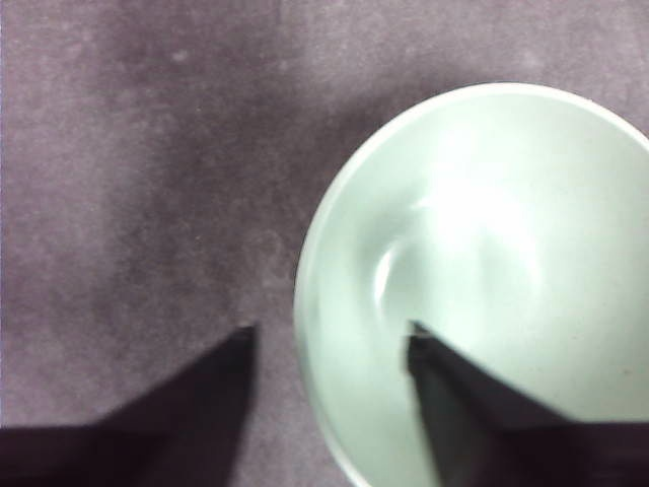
In this picture, how far from the camera is pixel (303, 140) (cm)? Answer in JSON.
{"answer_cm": 19.1}
Please determine whether pixel (515, 264) is closer to the camera than pixel (310, 262). Answer in JSON.
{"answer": false}
how far away is pixel (515, 264) from pixel (452, 337)
Answer in cm. Answer in JSON.
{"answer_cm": 4.0}
Find the distance between pixel (310, 262) and pixel (38, 281). Answer in cm. Answer in JSON.
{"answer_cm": 10.9}
distance from camera to pixel (452, 337) (cm)? Answer in JSON.
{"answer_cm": 19.2}
distance from camera to pixel (38, 281) (cm)? Answer in JSON.
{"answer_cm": 16.9}
Work out how far pixel (348, 25) is from the camera's viewpoint. Answer in cm. Answer in JSON.
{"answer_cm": 20.0}
Let me know whether pixel (246, 128) is farther from the camera than 10 centimetres. Answer in JSON.
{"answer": true}
